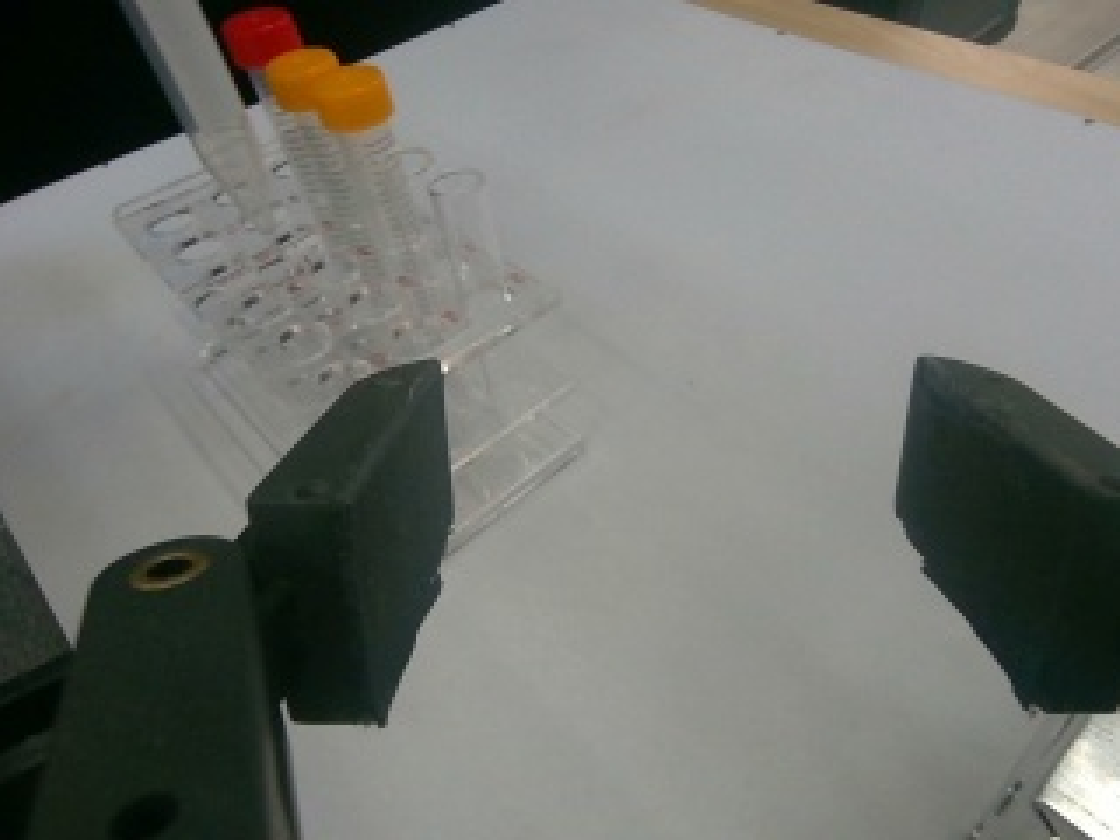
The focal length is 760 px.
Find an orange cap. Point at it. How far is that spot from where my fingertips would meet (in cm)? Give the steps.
Where the fingertips would meet: pixel (682, 464), depth ~ 11.2 cm
Orange cap: pixel (351, 96), depth ~ 20.7 cm
Forward = object depth - fingertip depth = 20.7 - 11.2 = 9.5 cm
Right of the fingertips ~ -8.3 cm
Down from the fingertips ~ -9.5 cm
Distance = sqrt(forward**2 + right**2 + down**2) = sqrt(9.5**2 + (-8.3)**2 + (-9.5)**2) = 15.8 cm
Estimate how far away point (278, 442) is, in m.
0.286
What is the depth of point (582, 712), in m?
0.211
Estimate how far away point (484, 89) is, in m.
0.473
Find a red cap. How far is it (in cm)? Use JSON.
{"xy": [271, 40], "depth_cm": 23.1}
